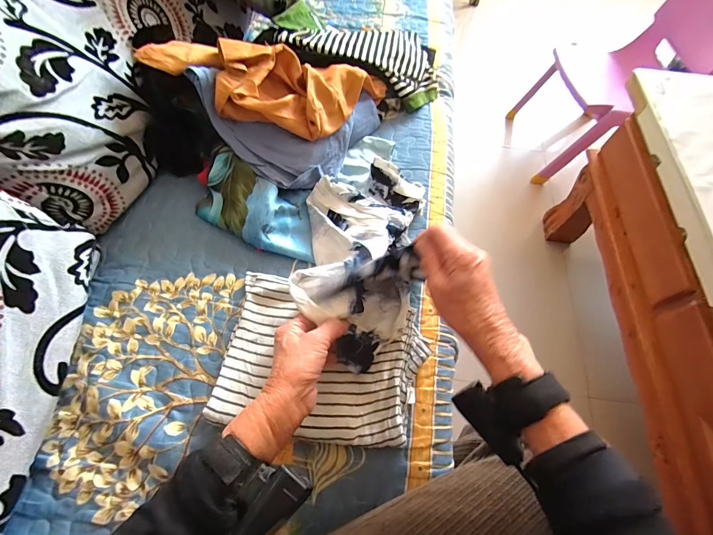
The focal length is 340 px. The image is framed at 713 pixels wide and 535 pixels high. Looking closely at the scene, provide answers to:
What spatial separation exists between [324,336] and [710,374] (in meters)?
0.56

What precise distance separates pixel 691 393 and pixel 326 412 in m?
0.55

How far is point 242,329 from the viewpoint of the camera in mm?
446

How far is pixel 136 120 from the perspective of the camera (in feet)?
1.71

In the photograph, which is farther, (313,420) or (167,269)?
(167,269)

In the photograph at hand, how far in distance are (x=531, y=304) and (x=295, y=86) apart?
88.9cm

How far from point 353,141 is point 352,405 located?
1.442 ft

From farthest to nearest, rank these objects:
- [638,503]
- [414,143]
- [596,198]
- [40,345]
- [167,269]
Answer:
[596,198] > [414,143] > [167,269] > [40,345] > [638,503]

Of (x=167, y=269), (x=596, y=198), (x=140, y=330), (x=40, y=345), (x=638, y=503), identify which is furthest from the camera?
(x=596, y=198)

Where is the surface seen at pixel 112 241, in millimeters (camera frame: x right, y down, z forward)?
(-369, -40, 520)

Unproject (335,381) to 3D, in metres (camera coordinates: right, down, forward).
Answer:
(-0.025, 0.137, 0.413)

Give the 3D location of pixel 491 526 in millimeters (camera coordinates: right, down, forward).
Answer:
(124, 237, 314)

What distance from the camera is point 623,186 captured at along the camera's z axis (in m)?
0.70

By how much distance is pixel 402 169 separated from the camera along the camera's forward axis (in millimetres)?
591

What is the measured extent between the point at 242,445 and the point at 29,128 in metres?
0.44

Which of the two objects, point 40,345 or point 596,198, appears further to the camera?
point 596,198

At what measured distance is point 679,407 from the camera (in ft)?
1.72

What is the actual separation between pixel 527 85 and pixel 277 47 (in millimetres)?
1065

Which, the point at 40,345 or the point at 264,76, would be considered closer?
the point at 40,345

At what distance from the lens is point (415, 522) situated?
1.109 ft

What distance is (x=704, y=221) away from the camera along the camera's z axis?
19.50 inches

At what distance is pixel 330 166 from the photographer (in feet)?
1.85

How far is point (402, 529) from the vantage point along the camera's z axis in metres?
0.34
